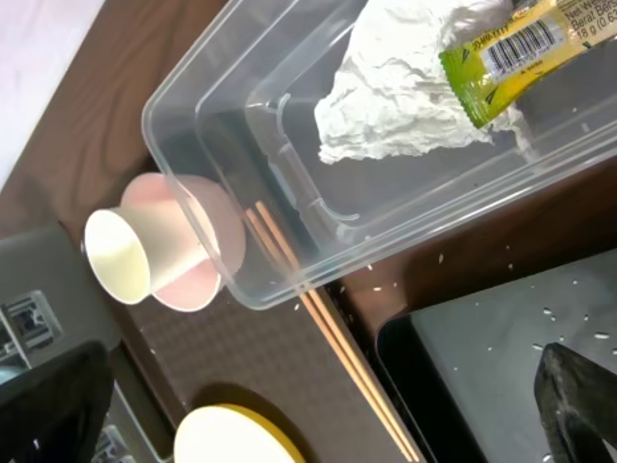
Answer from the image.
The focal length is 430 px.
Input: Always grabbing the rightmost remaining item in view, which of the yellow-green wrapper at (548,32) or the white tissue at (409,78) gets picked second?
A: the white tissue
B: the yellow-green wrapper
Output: A: the white tissue
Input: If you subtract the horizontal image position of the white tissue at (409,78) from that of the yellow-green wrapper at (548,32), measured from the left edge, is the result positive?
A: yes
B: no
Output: A: yes
